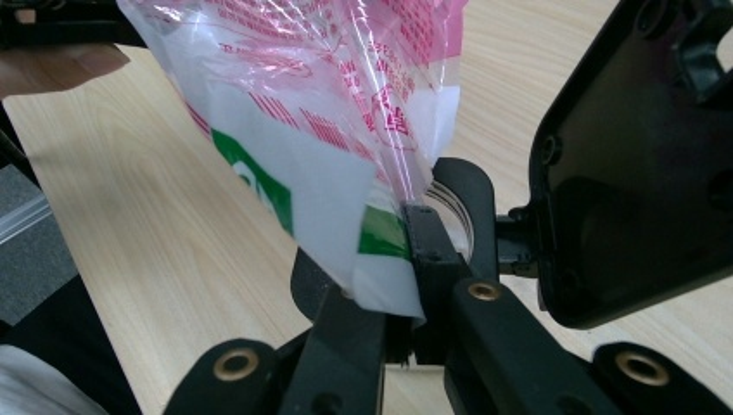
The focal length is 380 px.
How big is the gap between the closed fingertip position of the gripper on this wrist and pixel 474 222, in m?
0.041

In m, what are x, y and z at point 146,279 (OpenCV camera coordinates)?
(-0.141, 0.046, 0.240)

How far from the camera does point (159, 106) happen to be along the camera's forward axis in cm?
33.0

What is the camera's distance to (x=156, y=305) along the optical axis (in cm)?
22.9

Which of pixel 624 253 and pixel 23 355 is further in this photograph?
pixel 23 355

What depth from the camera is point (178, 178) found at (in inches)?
11.08

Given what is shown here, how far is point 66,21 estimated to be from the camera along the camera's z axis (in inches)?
5.10

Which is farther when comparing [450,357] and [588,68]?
[588,68]

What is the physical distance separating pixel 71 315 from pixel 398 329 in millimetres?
328

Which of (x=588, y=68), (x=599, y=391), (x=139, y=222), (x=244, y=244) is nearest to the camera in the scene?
(x=599, y=391)

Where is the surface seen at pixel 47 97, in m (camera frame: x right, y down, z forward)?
(-0.305, -0.105, 0.357)

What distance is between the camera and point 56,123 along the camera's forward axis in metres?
0.336

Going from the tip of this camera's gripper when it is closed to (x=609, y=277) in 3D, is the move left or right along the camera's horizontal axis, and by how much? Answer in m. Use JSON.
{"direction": "right", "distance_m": 0.051}

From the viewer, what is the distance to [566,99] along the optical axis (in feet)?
0.393

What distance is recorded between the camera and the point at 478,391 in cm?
6.7

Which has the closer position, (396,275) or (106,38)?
(396,275)

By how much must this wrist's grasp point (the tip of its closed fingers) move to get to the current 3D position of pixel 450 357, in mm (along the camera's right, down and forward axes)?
(8, 24, -37)

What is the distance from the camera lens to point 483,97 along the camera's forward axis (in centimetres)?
28.5

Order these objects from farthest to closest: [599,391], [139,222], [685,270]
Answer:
[139,222] → [685,270] → [599,391]

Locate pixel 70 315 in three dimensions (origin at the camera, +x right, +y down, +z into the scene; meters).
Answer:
(-0.234, 0.086, 0.294)

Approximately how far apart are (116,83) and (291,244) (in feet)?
0.866

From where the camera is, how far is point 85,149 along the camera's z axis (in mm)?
312

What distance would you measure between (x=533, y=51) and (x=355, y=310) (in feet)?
1.018

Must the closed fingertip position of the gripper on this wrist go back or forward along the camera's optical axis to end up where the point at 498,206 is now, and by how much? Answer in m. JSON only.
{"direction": "forward", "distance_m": 0.121}

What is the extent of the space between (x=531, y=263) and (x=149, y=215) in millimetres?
253

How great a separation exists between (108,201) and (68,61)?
167 millimetres

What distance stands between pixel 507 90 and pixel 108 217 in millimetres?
311
